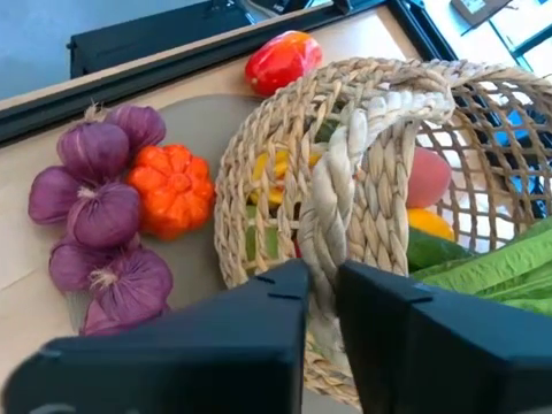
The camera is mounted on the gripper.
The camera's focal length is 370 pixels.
### farther from camera: the red tomato at (284, 60) than pixel (246, 243)? Return JSON.
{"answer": true}

### What's the range from the camera to pixel (176, 265) in inches? Return JSON.
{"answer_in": 12.8}

### What's the z-distance of pixel (211, 381) from the camera in inches? Return JSON.
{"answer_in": 1.5}

### How far does the camera sit from the small orange pumpkin at (173, 189) in inches? Return JSON.
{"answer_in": 11.7}

### Give me the range from the camera to pixel (332, 17). I need it in inches. Return JSON.
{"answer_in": 21.0}

